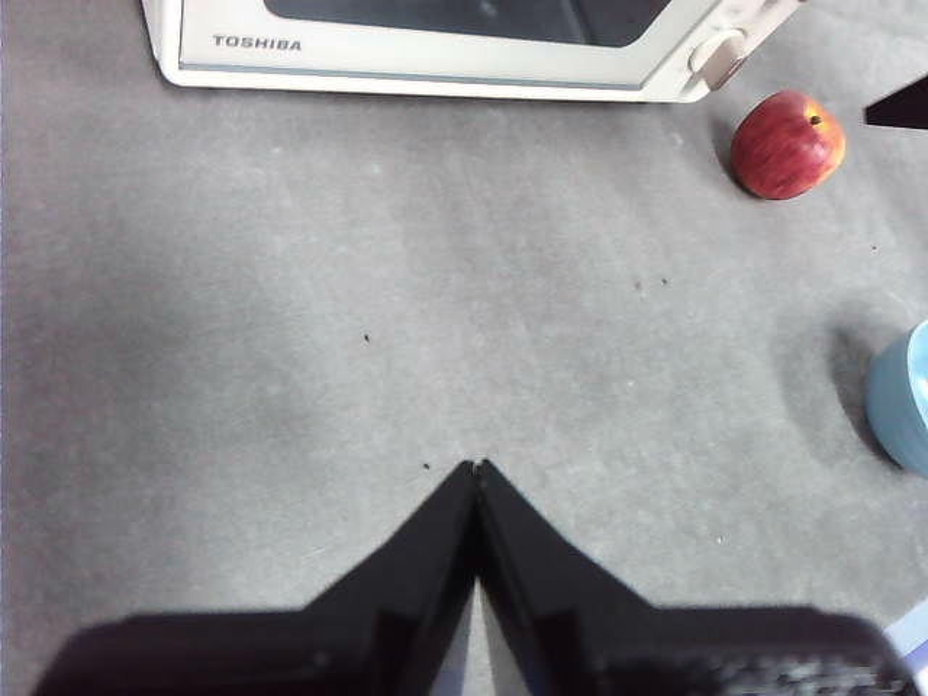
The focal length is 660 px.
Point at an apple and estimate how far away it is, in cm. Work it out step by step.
Position in the image: (788, 145)
Opposite edges: (750, 113), (819, 182)
Span in pixels = √((819 - 750)² + (182 - 113)²) = 98 px
Actual span ≈ 7.1 cm
Depth = focal length × actual span / span in pixels = 660 × 7.1 / 98 = 47.8 cm
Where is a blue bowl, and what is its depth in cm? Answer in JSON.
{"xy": [896, 377], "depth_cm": 44.6}
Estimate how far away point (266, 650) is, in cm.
5.3
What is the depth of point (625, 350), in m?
0.413
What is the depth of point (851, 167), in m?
0.600
